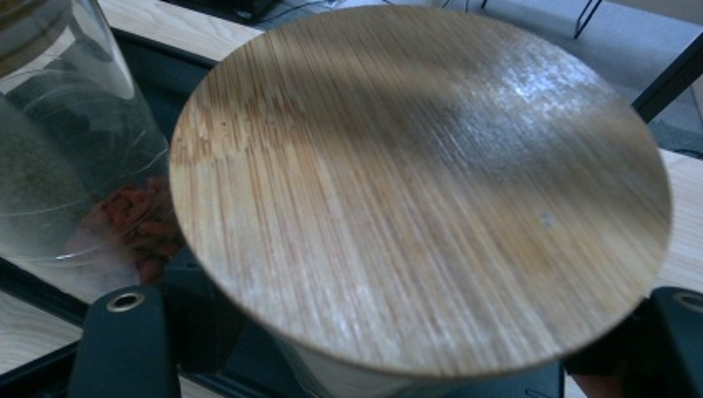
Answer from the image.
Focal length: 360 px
1. Depth of the point at (199, 299) from the viewer in inches?
3.0 inches
2. Next, the distance between the point at (168, 85) and the point at (176, 279). (Unit: inches)
9.7 inches
3. How far away does the point at (176, 279) sit from the point where this was shot in inches?
3.0 inches
4. depth of the point at (150, 310)
(Unit: inches)
2.7 inches
5. Distance of the point at (168, 85) from the lens in inches?
10.8 inches
6. Find which of the point at (602, 373) and the point at (589, 32) lies farther from the camera.
the point at (589, 32)
7. In this picture, how far from the camera is the point at (95, 43) in inches?
3.6 inches
